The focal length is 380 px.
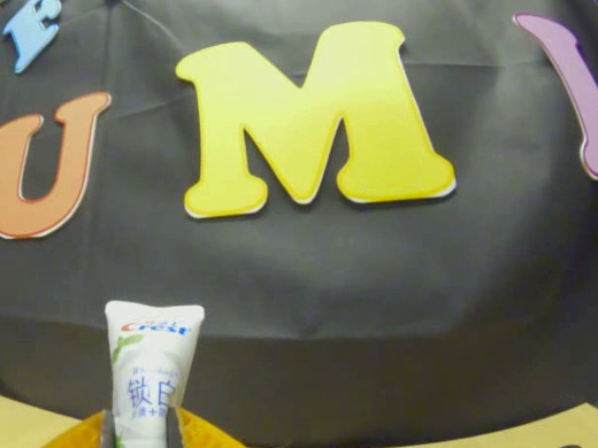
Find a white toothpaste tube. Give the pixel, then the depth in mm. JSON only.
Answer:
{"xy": [151, 357], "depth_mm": 138}

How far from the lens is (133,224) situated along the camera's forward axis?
1.526ft

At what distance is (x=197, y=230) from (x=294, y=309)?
17.0cm

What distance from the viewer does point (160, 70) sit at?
53.8 cm

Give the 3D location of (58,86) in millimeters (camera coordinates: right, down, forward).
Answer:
(-435, -325, 561)

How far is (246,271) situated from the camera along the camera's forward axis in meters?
0.427

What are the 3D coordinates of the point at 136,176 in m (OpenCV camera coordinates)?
(-0.230, -0.082, 0.490)

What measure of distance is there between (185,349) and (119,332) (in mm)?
33

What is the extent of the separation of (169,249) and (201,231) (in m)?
0.050

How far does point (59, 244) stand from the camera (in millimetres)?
463

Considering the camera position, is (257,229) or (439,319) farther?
(257,229)

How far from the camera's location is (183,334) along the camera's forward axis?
15.9 centimetres

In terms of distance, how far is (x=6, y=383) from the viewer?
38.7 cm

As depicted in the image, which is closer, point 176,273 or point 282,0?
point 176,273

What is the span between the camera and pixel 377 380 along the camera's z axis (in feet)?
1.218

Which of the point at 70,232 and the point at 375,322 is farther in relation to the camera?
the point at 70,232

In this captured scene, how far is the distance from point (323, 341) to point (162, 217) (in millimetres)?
275

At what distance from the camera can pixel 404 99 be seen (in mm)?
469
